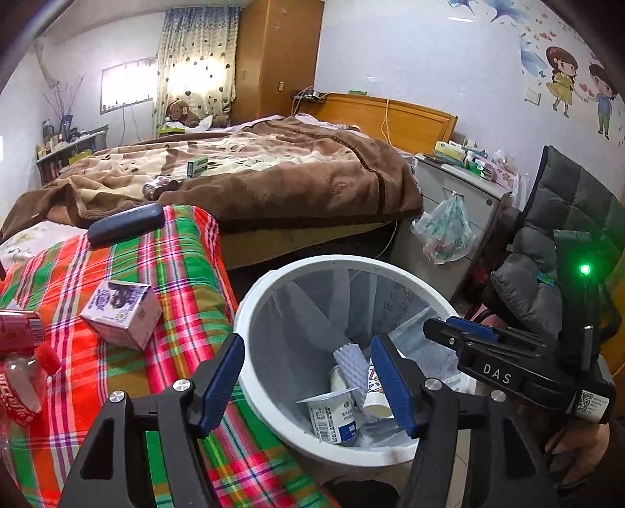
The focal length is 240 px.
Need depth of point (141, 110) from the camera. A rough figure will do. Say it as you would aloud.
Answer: One hundred fifty-three centimetres
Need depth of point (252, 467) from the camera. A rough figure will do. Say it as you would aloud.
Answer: Twelve centimetres
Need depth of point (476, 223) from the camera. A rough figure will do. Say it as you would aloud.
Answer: Seventy-three centimetres
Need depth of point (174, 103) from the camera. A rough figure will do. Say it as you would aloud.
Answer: One hundred sixty-four centimetres
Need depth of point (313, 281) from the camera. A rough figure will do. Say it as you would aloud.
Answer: Twenty-nine centimetres
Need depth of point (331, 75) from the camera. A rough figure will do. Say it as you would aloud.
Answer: One hundred fifty centimetres
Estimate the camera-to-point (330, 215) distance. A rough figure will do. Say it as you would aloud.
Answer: Seventy-six centimetres
